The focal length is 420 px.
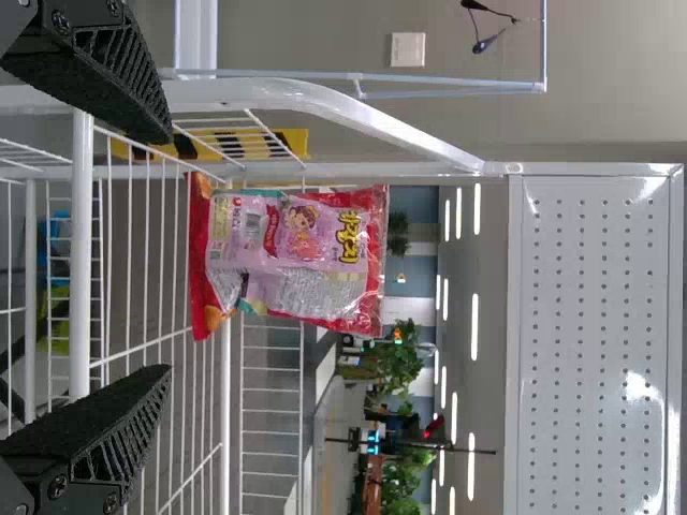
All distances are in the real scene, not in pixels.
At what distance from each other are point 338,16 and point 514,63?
0.648 meters

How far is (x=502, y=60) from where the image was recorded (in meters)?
1.448

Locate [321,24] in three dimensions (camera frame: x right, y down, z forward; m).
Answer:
(-0.078, -0.841, 1.534)

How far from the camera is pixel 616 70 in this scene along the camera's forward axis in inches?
55.18

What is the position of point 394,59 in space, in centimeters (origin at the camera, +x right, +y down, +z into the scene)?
(18.5, -69.4, 150.0)

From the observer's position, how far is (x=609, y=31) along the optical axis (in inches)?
55.09

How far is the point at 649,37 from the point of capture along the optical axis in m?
1.385

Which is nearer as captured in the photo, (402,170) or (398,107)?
(402,170)

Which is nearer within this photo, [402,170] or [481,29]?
[402,170]

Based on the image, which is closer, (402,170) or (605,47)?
(402,170)

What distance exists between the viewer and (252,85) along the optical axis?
270mm

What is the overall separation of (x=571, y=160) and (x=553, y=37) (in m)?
0.430

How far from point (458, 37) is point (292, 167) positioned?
4.097 ft

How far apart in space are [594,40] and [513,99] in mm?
322

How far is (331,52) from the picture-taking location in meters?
1.533

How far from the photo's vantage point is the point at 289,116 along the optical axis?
1.557m

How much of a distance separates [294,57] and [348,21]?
23.2 centimetres

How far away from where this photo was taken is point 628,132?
1404 millimetres

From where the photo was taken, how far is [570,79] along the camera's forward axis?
142.1 centimetres

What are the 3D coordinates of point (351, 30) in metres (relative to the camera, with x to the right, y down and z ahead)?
(0.032, -0.810, 1.521)

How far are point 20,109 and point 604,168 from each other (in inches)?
21.99
